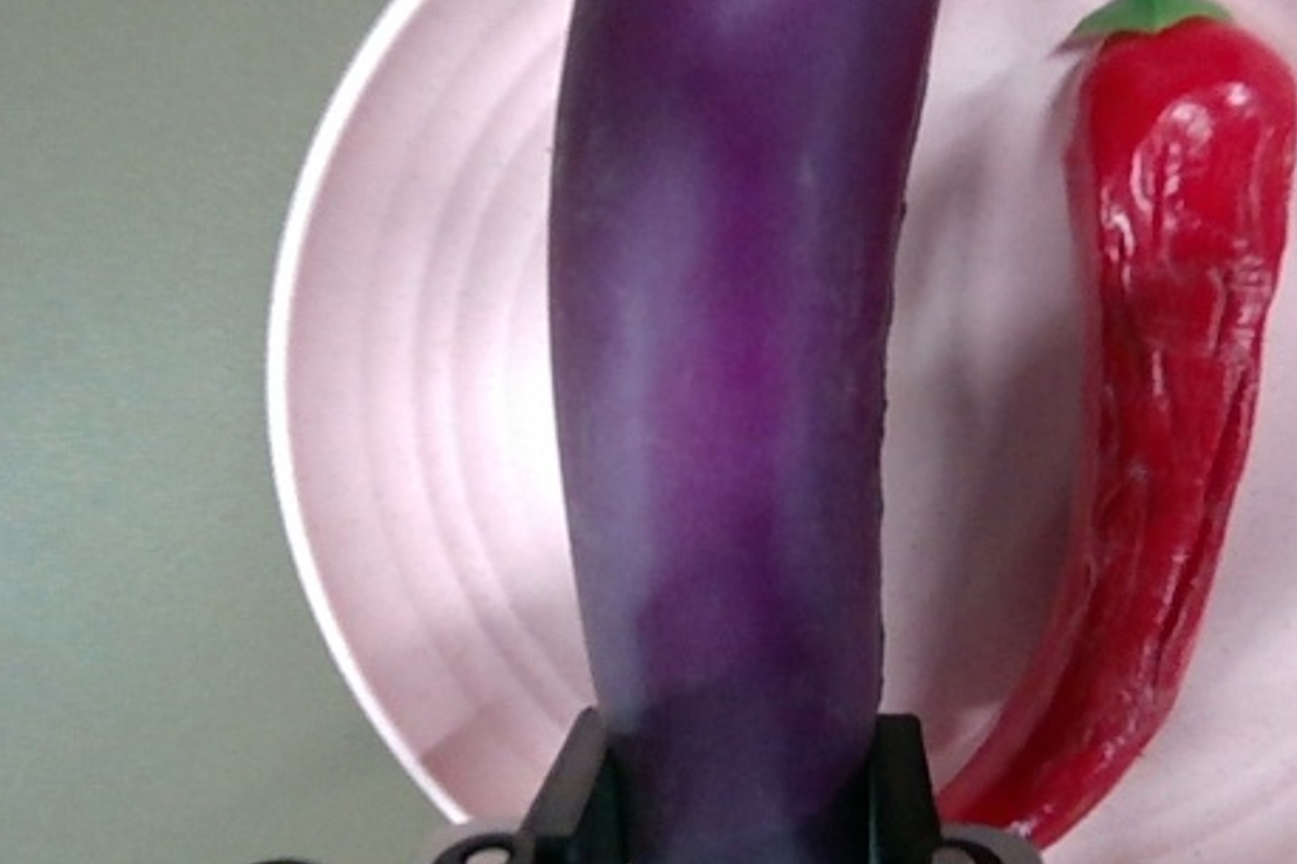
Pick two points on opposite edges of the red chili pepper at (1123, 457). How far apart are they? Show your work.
True span ≈ 12.6 cm
Endpoints: (1056, 837), (1205, 0)
Span in pixels = √((1205 - 1056)² + (837 - 0)²) = 850 px
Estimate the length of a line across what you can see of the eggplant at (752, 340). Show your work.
True span ≈ 3.7 cm
Endpoints: (549, 322), (885, 352)
Span in pixels = √((885 - 549)² + (352 - 322)²) = 337 px
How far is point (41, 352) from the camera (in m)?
0.20
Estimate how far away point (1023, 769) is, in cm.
16.9
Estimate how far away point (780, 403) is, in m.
0.12
